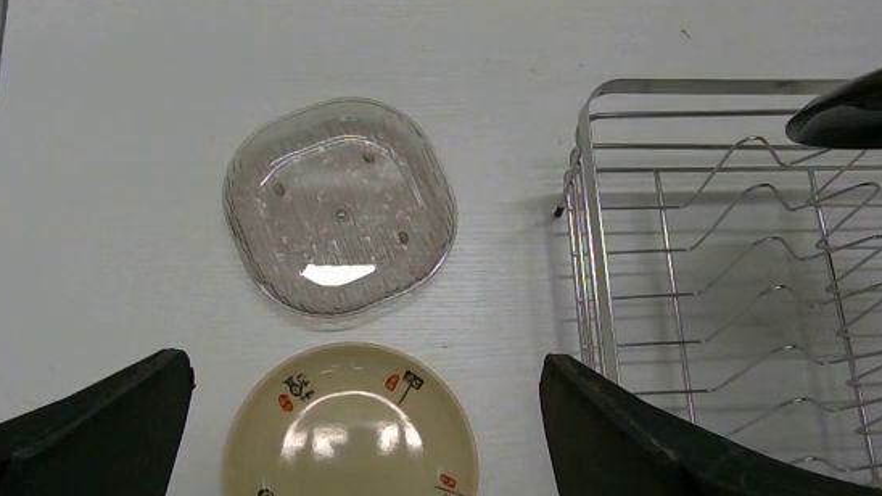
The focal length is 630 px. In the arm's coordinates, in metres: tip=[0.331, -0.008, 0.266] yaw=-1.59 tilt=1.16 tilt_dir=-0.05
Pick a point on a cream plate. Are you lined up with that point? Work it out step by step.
Cream plate: pixel (351, 459)
Where the gripper would land, going straight down: (347, 434)
Error right in the picture ~ 0.003 m
Error up in the picture ~ -0.015 m
Picture right, in the arm's axes = (cos(yaw), sin(yaw)) = (cos(-1.59), sin(-1.59)) = (-0.019, -1.000)
Picture up, in the arm's axes = (-sin(yaw), cos(yaw)) = (1.000, -0.019)
Move = error right * picture right + error up * picture up = 0.003 * (-0.019, -1.000) + (-0.015) * (1.000, -0.019) = (-0.015, -0.003) m
Target = tip + move = (0.331, -0.008) + (-0.015, -0.003) = (0.316, -0.011) m
Distance to move = sqrt((-0.015)**2 + (-0.003)**2) = 0.015 m
Lined up (within 0.02 m)? 0.015 < 0.02, so yes
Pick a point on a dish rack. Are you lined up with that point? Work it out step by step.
Dish rack: pixel (741, 256)
Where the gripper would land, going straight down: (347, 434)
Error right in the picture ~ 0.271 m
Error up in the picture ~ 0.122 m
Picture right, in the arm's axes = (cos(yaw), sin(yaw)) = (cos(-1.59), sin(-1.59)) = (-0.019, -1.000)
Picture up, in the arm's axes = (-sin(yaw), cos(yaw)) = (1.000, -0.019)
Move = error right * picture right + error up * picture up = 0.271 * (-0.019, -1.000) + 0.122 * (1.000, -0.019) = (0.117, -0.273) m
Target = tip + move = (0.331, -0.008) + (0.117, -0.273) = (0.448, -0.281) m
Distance to move = sqrt(0.117**2 + (-0.273)**2) = 0.297 m
Lined up (within 0.02 m)? 0.297 >= 0.02, so no
